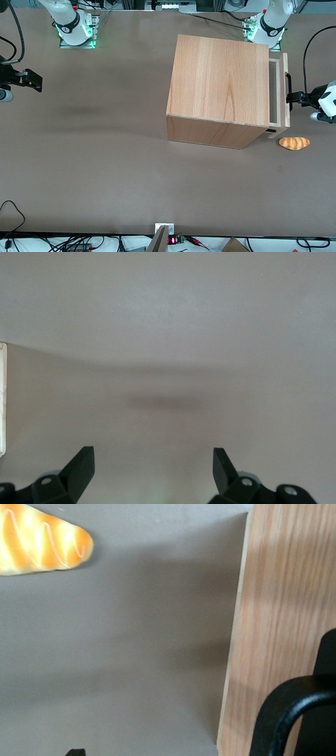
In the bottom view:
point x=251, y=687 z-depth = 0.193 m
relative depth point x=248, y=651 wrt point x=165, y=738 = -0.209 m
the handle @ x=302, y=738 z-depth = 0.136 m
